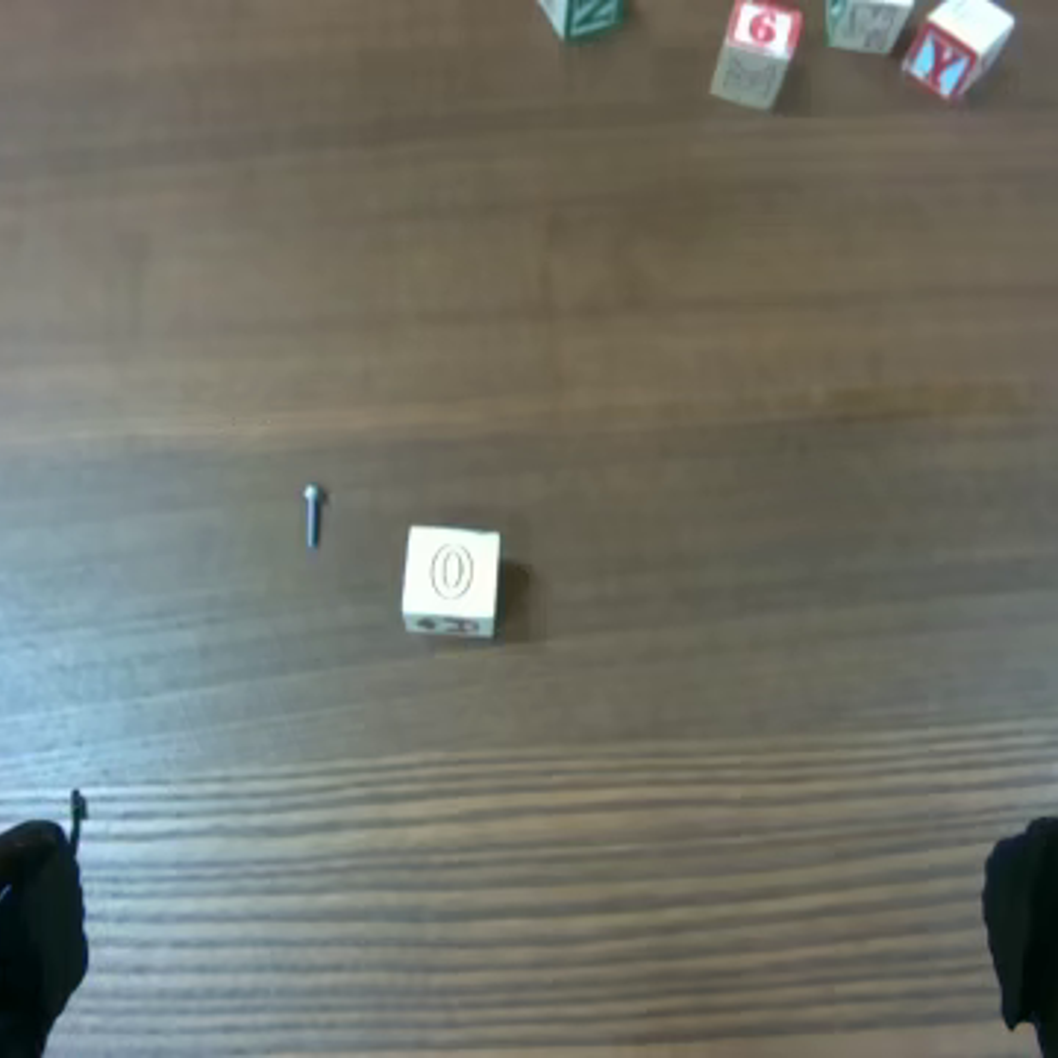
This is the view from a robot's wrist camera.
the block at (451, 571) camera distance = 31.6cm
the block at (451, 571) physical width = 3.0cm
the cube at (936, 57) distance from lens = 43.5cm
